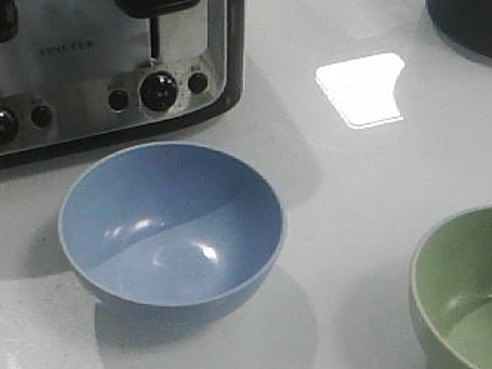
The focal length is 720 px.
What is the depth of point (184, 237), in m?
0.493
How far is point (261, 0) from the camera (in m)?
0.693
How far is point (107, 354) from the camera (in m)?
0.437
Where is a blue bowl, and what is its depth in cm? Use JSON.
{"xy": [169, 225], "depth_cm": 49.1}
